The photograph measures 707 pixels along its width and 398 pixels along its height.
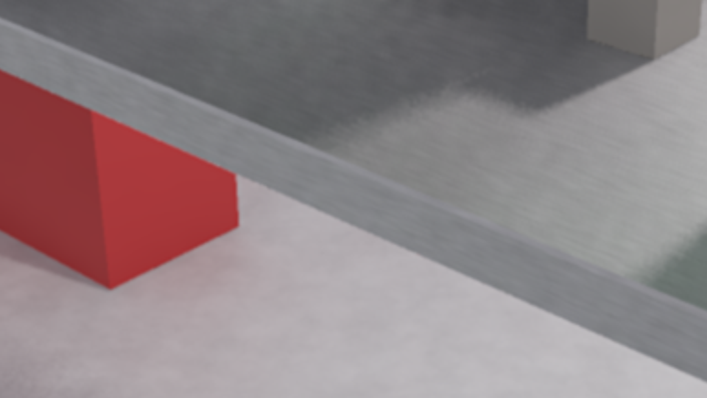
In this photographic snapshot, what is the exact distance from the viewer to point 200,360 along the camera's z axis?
2.152 metres

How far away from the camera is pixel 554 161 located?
71.4 cm

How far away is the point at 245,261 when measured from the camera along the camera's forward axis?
236.7cm

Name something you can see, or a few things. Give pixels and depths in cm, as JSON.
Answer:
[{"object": "block", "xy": [645, 0], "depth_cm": 79.4}]

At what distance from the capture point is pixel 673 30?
2.652 feet
